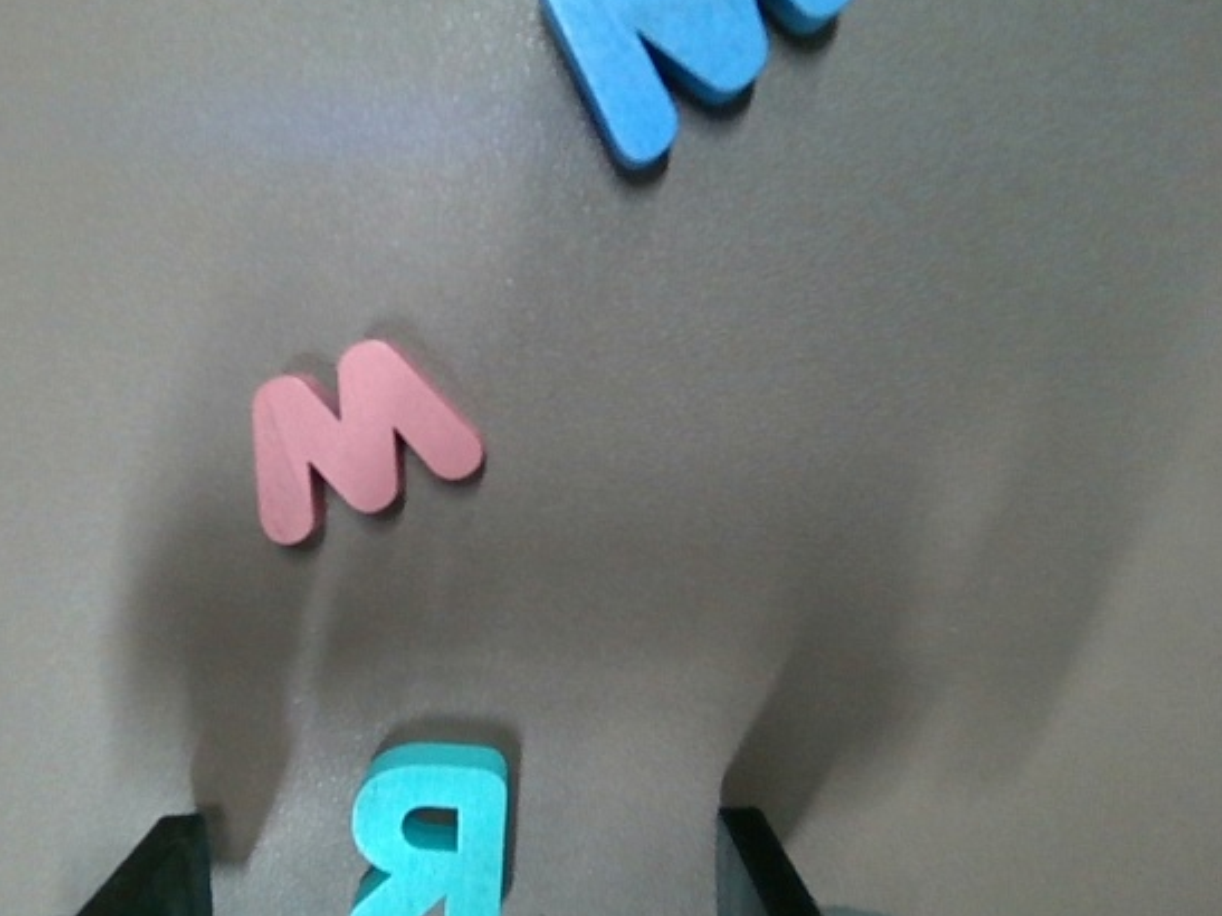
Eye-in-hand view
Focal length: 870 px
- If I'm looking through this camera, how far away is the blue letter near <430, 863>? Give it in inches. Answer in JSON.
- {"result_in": 5.6}
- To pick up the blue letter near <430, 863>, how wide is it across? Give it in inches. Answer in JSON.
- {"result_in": 0.9}
